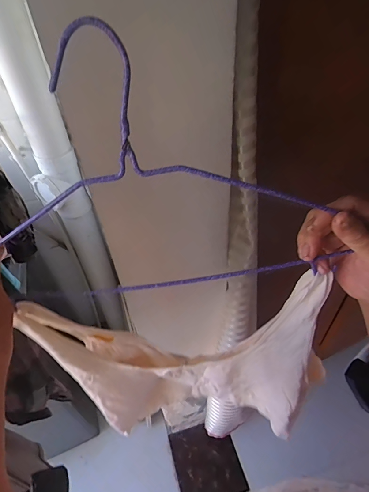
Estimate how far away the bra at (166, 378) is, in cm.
43.6
